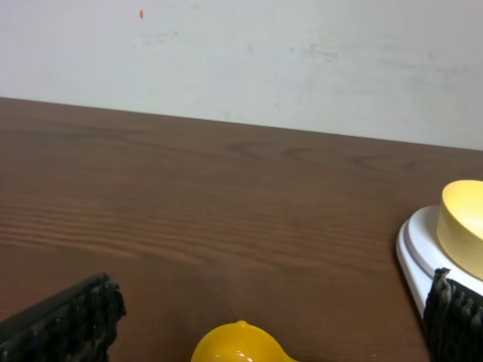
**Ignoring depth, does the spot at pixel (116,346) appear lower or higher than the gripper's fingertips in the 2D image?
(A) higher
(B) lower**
B

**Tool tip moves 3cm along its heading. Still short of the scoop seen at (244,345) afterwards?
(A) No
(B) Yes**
B

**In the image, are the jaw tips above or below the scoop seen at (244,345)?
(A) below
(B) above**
B

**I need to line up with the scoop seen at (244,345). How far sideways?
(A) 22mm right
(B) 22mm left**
B

